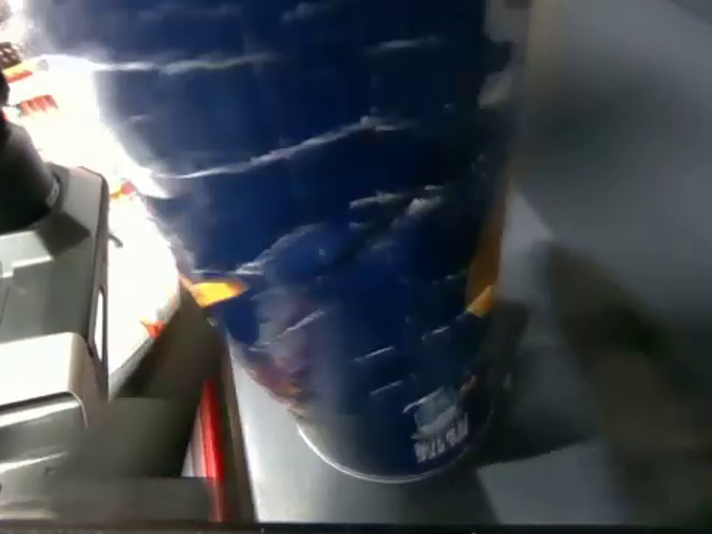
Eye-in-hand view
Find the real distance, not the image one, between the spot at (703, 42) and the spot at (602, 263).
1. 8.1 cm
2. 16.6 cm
2
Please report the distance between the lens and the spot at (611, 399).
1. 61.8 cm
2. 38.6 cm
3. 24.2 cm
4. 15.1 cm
4
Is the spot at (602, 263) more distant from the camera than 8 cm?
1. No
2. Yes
2
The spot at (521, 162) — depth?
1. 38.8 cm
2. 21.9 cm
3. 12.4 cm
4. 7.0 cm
2
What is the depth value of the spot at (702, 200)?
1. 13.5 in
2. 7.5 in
2
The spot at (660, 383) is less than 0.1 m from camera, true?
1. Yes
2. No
2
